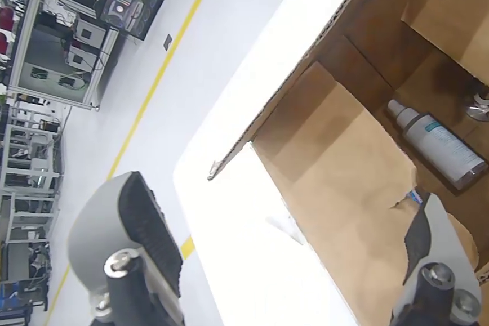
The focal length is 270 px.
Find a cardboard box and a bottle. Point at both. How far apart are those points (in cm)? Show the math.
Cardboard box: pixel (343, 142), depth ≈ 24.2 cm
Bottle: pixel (433, 140), depth ≈ 32.4 cm
Offset in the image plane ≈ 13.0 cm
Depth offset = 32.4 - 24.2 = 8.2 cm
Total distance = √(offset in the image plane² + depth offset²) = √(13.0² + 8.2²) = 15.4 cm
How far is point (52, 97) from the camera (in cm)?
297.6
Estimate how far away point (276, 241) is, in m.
0.488
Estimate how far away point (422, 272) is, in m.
0.080
